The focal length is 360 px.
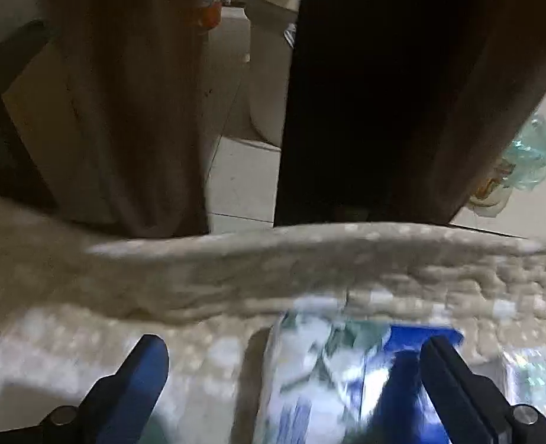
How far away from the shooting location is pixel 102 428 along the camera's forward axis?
6.5 cm

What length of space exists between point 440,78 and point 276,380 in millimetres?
115

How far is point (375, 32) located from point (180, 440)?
16.0 cm

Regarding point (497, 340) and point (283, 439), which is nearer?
point (283, 439)

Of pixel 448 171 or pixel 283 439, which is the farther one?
pixel 448 171

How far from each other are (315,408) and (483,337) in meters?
0.082

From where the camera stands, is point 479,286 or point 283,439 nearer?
point 283,439

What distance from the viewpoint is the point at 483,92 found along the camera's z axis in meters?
0.098

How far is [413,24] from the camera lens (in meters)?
0.100

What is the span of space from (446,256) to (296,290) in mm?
56

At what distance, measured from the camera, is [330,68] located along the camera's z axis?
138 millimetres

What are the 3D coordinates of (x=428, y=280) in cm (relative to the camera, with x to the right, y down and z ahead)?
(6.0, 2.2, 13.0)

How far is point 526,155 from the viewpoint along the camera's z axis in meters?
0.609

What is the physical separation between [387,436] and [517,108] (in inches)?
4.76

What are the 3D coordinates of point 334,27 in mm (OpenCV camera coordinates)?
(23, -76, 126)

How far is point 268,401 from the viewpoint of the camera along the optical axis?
11.1 centimetres

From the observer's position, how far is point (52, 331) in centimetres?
12.9

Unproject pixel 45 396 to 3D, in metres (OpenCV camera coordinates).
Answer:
(-0.093, 0.068, 0.113)

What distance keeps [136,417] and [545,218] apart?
101.7 cm

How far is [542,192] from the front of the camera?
818mm

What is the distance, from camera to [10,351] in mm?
121
